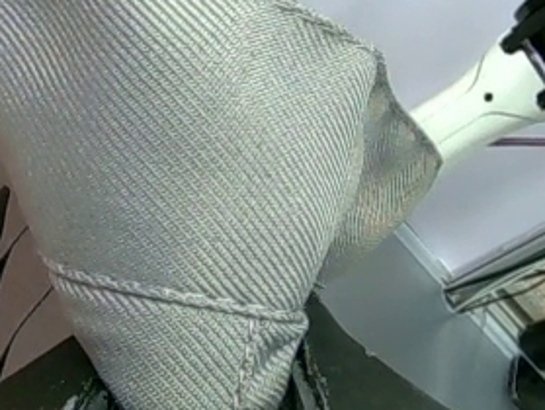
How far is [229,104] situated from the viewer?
3.67 inches

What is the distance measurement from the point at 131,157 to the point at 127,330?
0.070 feet

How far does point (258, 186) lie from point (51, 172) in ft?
0.087

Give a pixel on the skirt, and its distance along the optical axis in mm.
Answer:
[198, 168], 94 mm

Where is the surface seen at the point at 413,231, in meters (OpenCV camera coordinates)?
(0.179, 0.033, 0.988)

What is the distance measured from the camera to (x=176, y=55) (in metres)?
0.090

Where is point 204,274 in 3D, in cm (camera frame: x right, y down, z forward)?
(-0.9, 0.9, 9.5)

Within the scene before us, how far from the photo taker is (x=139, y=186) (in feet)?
0.309

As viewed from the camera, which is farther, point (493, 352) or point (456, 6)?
point (493, 352)

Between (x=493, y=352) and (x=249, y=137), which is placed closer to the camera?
(x=249, y=137)

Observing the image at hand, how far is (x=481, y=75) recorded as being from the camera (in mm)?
545

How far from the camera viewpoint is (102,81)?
0.092 meters

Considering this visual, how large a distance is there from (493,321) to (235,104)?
38.26 inches

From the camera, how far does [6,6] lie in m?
0.094

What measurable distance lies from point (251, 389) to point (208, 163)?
2.8 centimetres

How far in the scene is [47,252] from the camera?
0.330 feet

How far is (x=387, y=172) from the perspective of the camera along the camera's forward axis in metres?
0.130

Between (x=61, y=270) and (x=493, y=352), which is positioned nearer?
(x=61, y=270)
